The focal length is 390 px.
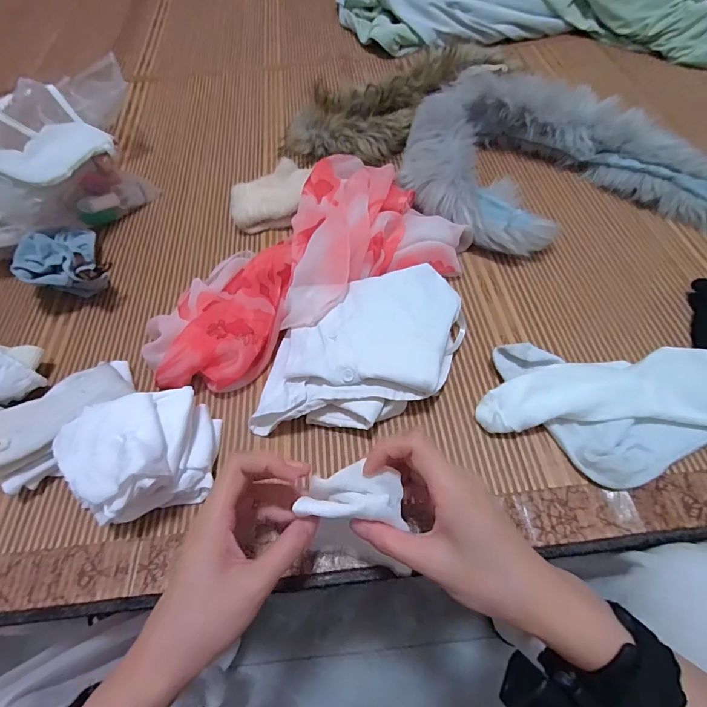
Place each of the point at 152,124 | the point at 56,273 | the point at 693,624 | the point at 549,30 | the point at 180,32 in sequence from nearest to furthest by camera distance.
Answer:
the point at 693,624 < the point at 56,273 < the point at 152,124 < the point at 549,30 < the point at 180,32

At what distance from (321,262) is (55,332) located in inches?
13.15

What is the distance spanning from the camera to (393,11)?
78.3cm

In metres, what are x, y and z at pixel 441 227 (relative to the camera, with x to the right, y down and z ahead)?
(0.110, -0.158, 0.490)

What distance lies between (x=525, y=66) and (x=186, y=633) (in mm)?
930

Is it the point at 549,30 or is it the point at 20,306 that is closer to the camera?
the point at 20,306

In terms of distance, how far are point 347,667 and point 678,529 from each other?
22.22 inches

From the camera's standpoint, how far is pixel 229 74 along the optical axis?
0.765m

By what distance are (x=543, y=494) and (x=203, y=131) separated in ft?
2.452

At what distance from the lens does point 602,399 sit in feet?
1.190

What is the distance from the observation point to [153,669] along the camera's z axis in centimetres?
21.1

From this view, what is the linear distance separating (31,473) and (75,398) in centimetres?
7.2

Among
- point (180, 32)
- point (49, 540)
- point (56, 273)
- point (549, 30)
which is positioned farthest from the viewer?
point (180, 32)

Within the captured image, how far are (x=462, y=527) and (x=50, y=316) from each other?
0.534 m

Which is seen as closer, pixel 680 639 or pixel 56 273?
pixel 680 639

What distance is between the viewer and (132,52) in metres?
0.816

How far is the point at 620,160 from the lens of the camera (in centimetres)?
53.6

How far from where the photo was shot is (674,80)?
71.5 cm

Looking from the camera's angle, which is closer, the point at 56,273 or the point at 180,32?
the point at 56,273

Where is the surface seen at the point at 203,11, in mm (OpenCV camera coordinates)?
(-349, -793, 910)

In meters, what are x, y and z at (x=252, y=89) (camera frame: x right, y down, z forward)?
(-0.189, -0.495, 0.736)

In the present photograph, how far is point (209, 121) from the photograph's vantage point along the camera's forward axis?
694 mm

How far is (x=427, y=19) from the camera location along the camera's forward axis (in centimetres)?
76.8
